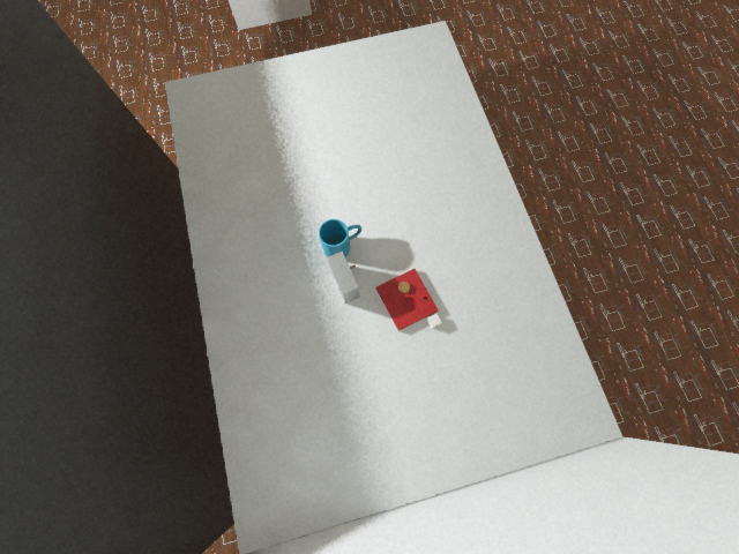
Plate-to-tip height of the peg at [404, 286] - 0.4 in
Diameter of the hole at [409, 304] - 1.4 in
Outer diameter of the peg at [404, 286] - 1.1 in
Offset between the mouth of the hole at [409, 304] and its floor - 0.4 in
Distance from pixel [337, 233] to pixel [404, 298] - 9.2 in
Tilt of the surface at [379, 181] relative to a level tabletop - 0°
